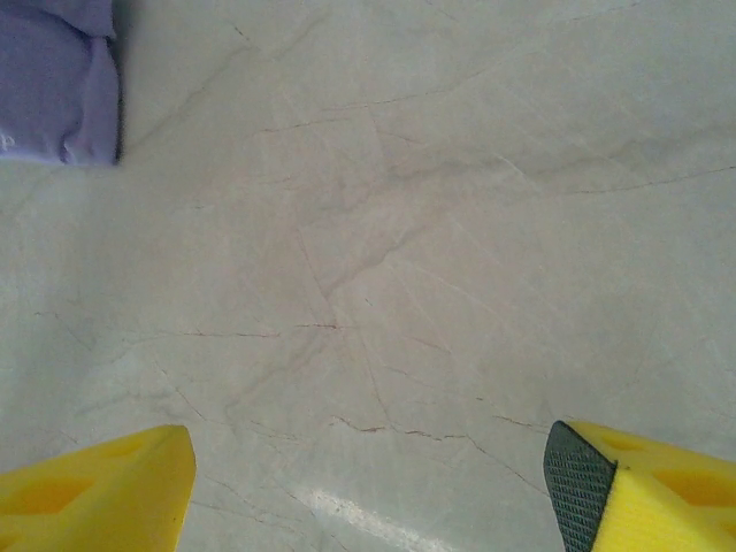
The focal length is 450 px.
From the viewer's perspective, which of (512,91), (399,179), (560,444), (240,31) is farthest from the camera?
(240,31)

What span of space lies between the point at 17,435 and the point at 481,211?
400 mm

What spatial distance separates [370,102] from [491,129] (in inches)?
2.62

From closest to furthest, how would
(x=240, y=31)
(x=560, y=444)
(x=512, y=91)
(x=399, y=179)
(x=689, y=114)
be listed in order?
(x=560, y=444), (x=689, y=114), (x=512, y=91), (x=399, y=179), (x=240, y=31)

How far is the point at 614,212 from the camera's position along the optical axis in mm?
176

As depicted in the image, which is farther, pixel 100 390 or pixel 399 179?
pixel 100 390

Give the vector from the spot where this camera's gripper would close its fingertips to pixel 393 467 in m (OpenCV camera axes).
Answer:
(0.013, 0.053, 0.116)

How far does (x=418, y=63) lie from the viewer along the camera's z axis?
22.3 cm

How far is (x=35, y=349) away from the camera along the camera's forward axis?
363mm

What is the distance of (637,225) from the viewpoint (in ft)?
0.563

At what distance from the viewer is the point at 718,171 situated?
0.161 metres

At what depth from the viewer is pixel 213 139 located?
0.941ft

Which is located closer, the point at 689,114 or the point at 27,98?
the point at 689,114

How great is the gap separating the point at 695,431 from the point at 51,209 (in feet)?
1.461

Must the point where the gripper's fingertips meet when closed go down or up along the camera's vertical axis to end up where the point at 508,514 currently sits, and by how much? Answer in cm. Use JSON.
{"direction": "down", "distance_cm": 6.2}

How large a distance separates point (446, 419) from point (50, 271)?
34.0 centimetres

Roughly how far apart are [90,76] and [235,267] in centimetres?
19.1

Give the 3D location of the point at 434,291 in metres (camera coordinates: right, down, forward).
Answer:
(0.033, 0.006, 0.208)

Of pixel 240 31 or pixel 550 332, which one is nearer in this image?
pixel 550 332

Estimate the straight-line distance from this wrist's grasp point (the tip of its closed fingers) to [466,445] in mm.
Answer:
116

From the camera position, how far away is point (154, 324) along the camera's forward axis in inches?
11.67

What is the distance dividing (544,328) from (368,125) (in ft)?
0.431

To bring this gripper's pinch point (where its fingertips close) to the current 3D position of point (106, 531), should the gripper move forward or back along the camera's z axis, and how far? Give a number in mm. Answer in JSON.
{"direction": "back", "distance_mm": 28}

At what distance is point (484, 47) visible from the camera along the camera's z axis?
0.680 feet

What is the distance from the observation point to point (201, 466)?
0.265 m

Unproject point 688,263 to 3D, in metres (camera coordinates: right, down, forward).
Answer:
(0.119, -0.005, 0.163)

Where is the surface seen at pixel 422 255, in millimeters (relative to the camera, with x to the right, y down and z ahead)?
(28, -10, 212)
